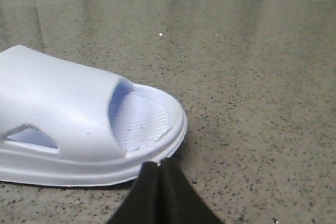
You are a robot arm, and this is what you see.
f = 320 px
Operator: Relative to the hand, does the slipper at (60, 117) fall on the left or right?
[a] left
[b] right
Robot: [a] left
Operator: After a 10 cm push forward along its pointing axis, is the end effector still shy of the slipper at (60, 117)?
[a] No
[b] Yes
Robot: [a] No
